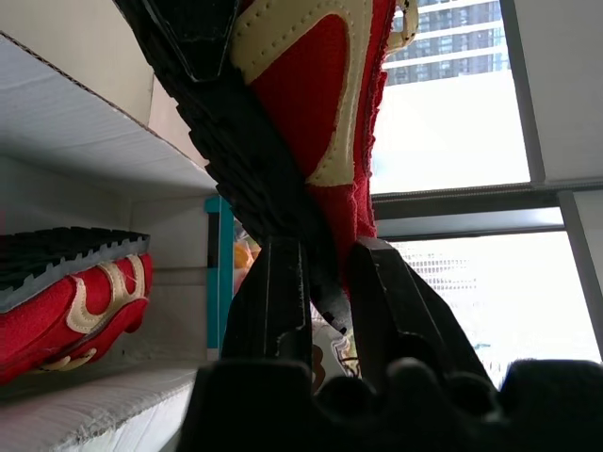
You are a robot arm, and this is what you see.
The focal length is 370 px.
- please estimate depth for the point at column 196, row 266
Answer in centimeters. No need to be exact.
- Depth: 30 centimeters.
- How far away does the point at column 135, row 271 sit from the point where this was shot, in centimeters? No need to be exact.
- Somewhere near 22 centimeters.
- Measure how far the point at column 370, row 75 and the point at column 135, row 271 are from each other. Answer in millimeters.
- 191 millimeters
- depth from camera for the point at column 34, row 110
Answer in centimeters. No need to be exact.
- The depth is 16 centimeters.
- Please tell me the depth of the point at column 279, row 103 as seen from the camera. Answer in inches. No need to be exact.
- Looks like 3 inches.
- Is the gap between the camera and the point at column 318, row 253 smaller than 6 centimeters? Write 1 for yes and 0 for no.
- 0
